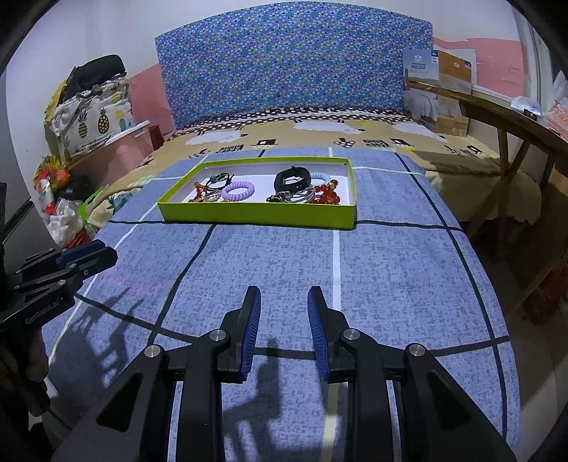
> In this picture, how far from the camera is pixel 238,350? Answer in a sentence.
Measured from the camera, pixel 238,350 is 7 centimeters away.
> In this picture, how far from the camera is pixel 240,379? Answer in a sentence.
Measured from the camera, pixel 240,379 is 6 centimeters away.
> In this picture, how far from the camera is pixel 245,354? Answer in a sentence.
Measured from the camera, pixel 245,354 is 7 centimeters away.
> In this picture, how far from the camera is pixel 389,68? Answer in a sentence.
Measured from the camera, pixel 389,68 is 99 centimeters away.
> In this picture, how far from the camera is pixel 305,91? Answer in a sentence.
Measured from the camera, pixel 305,91 is 119 centimeters away.
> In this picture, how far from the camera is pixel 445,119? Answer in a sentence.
Measured from the camera, pixel 445,119 is 84 centimeters away.
